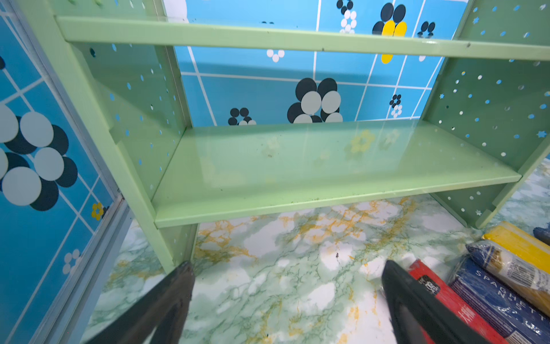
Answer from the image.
**Is the separation between the Barilla pack at <508, 313> and the tool tip below 20 in?
[A] No [B] Yes**
B

